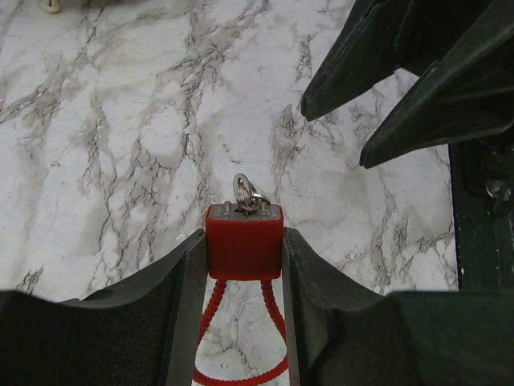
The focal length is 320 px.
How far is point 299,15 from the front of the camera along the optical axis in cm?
47.2

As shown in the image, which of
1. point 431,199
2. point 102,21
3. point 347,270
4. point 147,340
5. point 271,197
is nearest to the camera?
point 147,340

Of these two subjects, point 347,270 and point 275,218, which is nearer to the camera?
point 275,218

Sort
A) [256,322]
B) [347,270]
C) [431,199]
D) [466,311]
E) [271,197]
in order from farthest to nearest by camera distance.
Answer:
[431,199], [271,197], [347,270], [256,322], [466,311]

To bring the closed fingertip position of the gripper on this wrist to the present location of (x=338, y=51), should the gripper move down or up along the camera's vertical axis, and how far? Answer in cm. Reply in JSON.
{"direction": "up", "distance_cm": 8.8}

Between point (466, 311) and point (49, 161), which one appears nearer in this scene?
point (466, 311)

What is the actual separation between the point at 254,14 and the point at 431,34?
35.6cm

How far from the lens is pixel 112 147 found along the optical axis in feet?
1.062

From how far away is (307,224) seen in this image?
1.037 feet

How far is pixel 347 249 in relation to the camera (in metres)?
0.311

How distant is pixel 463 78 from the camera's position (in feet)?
0.430

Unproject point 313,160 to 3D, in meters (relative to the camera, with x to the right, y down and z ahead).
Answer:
(0.059, -0.041, 0.353)

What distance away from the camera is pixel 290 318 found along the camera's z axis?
0.339 feet

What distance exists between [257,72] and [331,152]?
0.145 meters

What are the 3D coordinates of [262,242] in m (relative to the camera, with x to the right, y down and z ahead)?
(0.001, 0.019, 0.133)

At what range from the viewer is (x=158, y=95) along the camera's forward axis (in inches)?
14.28

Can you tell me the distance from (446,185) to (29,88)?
0.482 m

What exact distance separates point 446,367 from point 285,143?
33.9cm

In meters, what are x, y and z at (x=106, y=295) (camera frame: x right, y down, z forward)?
(-0.036, 0.023, 0.072)

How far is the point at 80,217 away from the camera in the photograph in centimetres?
28.5

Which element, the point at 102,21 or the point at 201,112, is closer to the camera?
the point at 201,112

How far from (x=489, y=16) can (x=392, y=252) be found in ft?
0.788

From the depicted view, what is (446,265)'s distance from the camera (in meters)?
0.319

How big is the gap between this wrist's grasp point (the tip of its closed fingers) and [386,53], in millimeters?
123

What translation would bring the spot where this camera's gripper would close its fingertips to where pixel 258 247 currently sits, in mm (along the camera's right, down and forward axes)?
(6, 3, -15)

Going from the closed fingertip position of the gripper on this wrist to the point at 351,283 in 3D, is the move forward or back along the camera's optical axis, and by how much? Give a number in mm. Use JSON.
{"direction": "back", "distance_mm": 65}

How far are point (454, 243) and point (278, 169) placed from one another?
0.203 meters
